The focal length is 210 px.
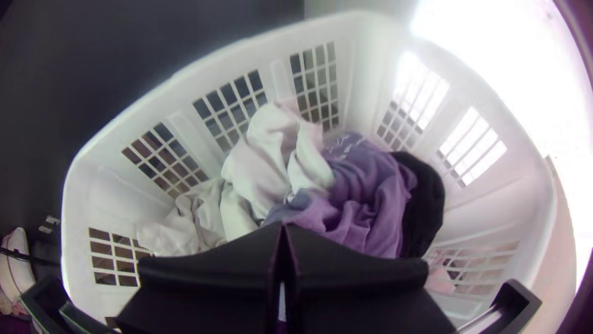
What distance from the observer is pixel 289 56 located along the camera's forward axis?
0.866ft

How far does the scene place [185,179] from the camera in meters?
0.338

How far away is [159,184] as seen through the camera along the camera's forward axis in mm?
313

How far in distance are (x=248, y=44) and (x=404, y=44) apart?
0.226 meters

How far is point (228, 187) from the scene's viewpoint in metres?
0.312

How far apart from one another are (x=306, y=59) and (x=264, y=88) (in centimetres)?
7.7

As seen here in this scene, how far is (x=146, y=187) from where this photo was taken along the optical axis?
0.300 metres

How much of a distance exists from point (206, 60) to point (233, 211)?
19.9cm

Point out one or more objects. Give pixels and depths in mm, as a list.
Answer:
- rumpled white cloth (262, 154): 302 mm
- bunched blue-purple cloth (364, 192): 235 mm
- black cloth (426, 197): 260 mm

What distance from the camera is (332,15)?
24.2cm

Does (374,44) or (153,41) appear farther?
(153,41)

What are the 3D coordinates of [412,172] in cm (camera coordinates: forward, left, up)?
(28.5, -20.3, -0.2)

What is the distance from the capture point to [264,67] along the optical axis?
26.2 cm

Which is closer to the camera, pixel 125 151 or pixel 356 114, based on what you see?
pixel 125 151

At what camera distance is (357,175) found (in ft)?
0.789

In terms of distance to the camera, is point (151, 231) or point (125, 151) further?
point (151, 231)

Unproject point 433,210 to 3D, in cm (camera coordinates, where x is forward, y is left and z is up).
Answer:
(25.4, -22.5, -5.8)

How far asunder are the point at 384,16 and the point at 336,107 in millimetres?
196
